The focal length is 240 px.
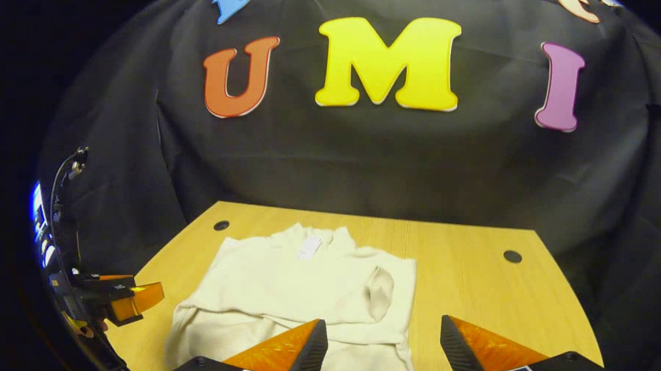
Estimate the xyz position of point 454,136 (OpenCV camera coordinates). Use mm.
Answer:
(306, -153, 528)

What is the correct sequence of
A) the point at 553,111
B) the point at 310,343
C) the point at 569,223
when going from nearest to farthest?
the point at 310,343 < the point at 553,111 < the point at 569,223

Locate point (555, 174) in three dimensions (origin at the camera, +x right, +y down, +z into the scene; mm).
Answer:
(640, -67, 447)

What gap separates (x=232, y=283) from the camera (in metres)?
0.425

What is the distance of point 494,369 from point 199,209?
1.111m

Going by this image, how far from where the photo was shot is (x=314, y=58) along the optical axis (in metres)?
0.556

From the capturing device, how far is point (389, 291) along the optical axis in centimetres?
40.4

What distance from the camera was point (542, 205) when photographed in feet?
1.636

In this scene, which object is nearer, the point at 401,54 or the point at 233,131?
the point at 401,54

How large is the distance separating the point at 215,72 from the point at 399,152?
0.688m

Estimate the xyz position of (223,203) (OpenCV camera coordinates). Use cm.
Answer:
(-42.4, 6.5, 85.5)

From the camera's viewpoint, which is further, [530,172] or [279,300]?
[530,172]

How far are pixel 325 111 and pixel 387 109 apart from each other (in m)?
0.163

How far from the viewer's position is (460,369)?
7.1 centimetres

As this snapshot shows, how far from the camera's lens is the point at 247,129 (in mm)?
699

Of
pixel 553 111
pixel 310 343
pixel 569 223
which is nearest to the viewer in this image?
pixel 310 343

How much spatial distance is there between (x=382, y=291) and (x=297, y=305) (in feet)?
0.554

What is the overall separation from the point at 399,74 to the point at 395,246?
50.1 centimetres

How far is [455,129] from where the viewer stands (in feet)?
1.706

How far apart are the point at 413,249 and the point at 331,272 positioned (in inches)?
8.91

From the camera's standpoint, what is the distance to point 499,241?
53.4 cm

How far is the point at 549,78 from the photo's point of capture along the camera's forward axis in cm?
35.0

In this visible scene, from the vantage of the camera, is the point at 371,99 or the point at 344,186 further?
the point at 344,186
